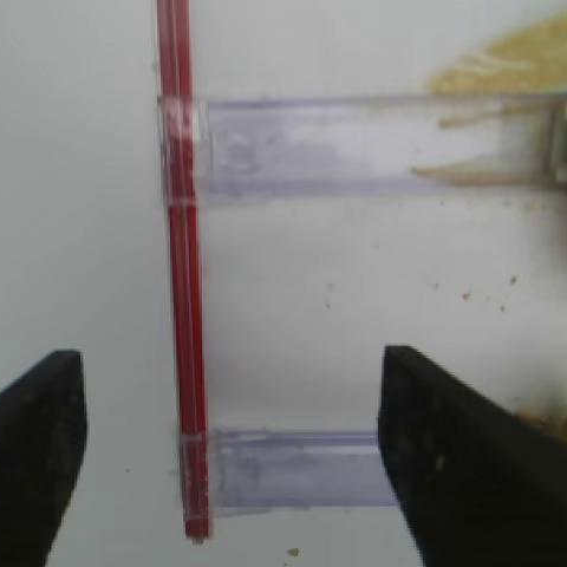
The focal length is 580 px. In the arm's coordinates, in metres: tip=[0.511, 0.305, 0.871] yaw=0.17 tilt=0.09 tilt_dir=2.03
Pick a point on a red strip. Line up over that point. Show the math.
Red strip: pixel (183, 297)
Spot straight below the gripper: (235, 253)
Gap right in the image: about -0.020 m
Gap up in the image: about -0.018 m
Image right, in the arm's axes = (cos(yaw), sin(yaw)) = (cos(0.17), sin(0.17)) = (0.986, 0.169)
Image up, in the arm's axes = (-sin(yaw), cos(yaw)) = (-0.169, 0.986)
Move = gap right * image right + gap up * image up = -0.020 * (0.986, 0.169) + (-0.018) * (-0.169, 0.986) = (-0.017, -0.021) m
New position = tip + move = (0.511, 0.305) + (-0.017, -0.021) = (0.494, 0.284) m
Distance to move = sqrt((-0.017)^2 + (-0.021)^2) = 0.027 m
Already lined up (within 0.02 m)? 0.027 >= 0.02, so no
